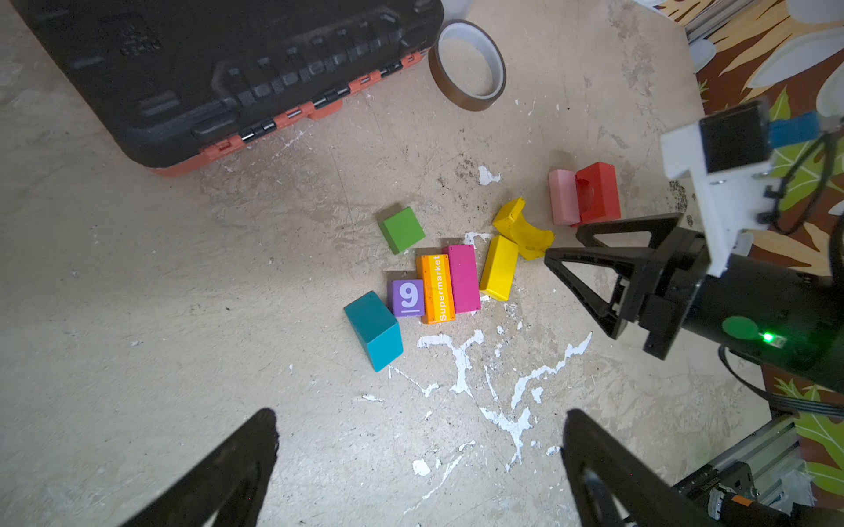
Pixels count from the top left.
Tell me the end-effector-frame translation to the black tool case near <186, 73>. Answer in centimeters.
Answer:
13.6 cm left, 10.1 cm up, 14.3 cm forward.
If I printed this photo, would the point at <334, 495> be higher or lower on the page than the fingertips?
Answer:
Lower.
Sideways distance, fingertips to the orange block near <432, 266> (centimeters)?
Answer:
1.3 cm right.
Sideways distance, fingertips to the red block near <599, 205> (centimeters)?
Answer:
20.8 cm right.
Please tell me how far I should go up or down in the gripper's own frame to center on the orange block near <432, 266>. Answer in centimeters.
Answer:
3.8 cm down.
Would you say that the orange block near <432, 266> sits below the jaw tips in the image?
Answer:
No.
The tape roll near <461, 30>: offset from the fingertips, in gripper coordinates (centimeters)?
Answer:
5.1 cm right, 15.4 cm up, 34.4 cm forward.
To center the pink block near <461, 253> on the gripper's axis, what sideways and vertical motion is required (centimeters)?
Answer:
4.2 cm right, 3.5 cm down.
